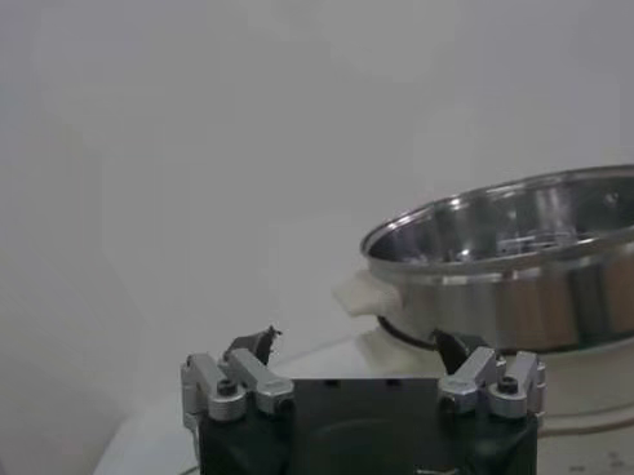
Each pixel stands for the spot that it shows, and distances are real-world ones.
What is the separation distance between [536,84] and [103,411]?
909 mm

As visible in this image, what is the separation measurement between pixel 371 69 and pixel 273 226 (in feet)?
0.97

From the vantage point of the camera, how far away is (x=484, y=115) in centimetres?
71.7

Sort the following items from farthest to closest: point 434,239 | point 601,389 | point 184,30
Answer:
point 184,30 → point 434,239 → point 601,389

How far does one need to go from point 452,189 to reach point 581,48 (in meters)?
0.34

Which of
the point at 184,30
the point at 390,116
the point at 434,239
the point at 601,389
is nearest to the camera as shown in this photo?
the point at 601,389

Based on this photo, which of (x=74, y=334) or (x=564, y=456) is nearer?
(x=564, y=456)

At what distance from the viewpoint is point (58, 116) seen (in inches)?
24.01

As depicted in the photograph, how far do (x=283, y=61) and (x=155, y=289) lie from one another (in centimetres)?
40.4

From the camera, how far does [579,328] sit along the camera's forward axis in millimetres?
265

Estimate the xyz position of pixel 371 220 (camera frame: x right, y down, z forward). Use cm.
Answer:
(9.2, -2.9, 71.4)

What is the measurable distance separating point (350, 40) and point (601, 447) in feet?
1.99

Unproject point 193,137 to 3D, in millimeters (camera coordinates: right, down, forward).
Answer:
(-185, -150, 645)

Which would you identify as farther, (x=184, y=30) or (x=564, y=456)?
(x=184, y=30)

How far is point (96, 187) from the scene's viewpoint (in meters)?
0.63

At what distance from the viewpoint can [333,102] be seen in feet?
2.20

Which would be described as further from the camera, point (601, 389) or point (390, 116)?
point (390, 116)

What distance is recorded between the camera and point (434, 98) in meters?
0.70

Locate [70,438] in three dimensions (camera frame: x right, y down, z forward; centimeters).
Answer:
(-39.4, 32.1, 68.8)

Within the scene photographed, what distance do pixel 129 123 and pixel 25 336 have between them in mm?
357

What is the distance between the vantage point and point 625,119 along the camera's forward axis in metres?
0.77

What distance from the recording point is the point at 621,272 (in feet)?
0.84

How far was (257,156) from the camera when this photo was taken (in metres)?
0.67
